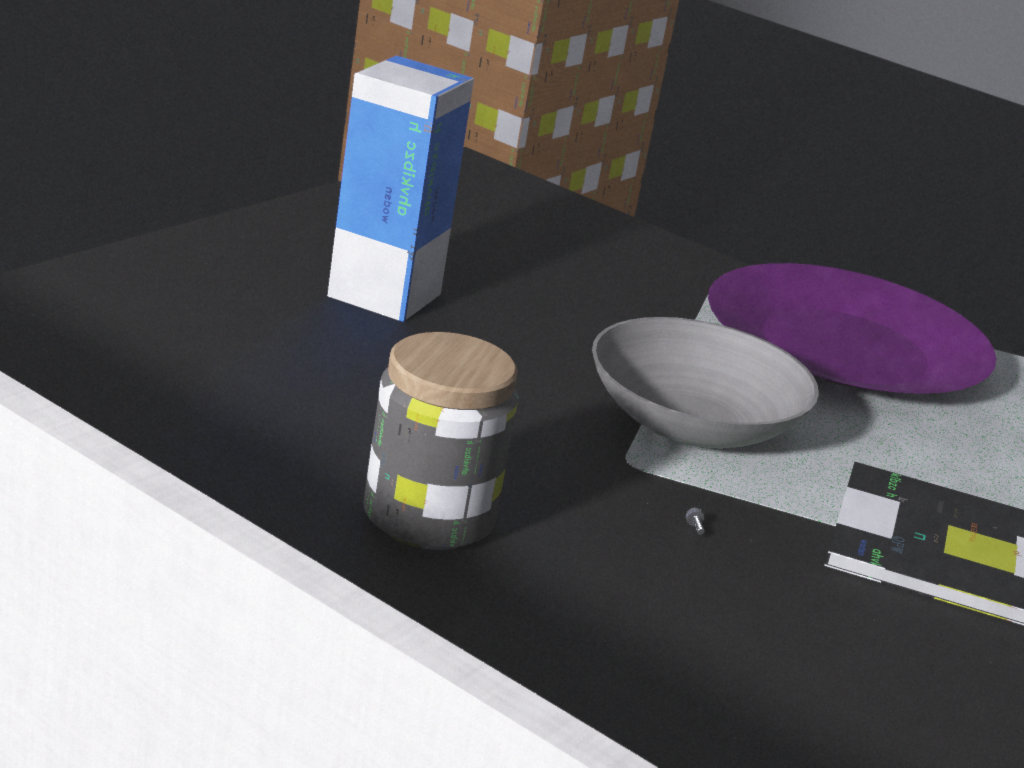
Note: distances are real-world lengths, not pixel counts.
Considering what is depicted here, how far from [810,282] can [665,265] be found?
132mm

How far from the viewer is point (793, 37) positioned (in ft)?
20.279

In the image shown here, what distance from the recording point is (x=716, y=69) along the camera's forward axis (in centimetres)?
563.7

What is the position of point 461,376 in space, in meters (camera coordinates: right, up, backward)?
(-0.031, 0.005, -1.050)

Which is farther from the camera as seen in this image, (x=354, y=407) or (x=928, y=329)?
(x=928, y=329)

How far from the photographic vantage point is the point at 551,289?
1486 mm

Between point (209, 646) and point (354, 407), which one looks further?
point (354, 407)

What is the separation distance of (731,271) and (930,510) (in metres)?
0.374

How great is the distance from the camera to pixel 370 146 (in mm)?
1332

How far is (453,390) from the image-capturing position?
103.5 centimetres

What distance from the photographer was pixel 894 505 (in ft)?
3.980

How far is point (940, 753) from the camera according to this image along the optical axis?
98.4 centimetres

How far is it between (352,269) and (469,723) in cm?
76.0

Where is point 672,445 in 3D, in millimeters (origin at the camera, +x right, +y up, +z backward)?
(118, -45, -1264)

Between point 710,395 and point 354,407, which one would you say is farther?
point 710,395

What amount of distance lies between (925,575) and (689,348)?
30.2 centimetres

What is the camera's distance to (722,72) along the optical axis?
5617 mm

